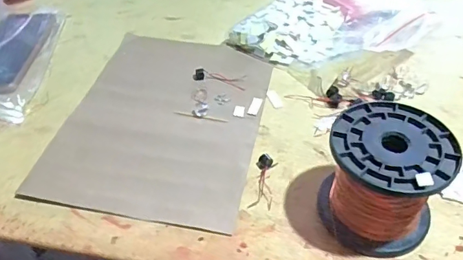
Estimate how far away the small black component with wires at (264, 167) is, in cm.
43.3
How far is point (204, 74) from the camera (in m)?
0.545
